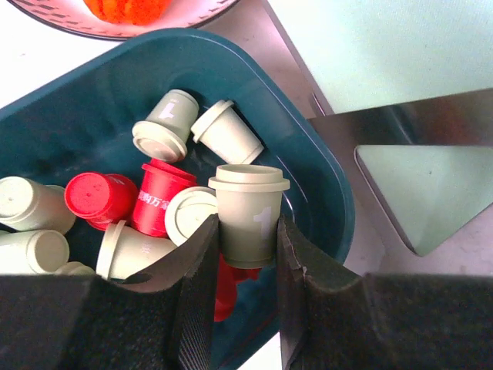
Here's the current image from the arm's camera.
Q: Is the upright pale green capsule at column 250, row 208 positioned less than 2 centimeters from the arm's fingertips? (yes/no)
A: no
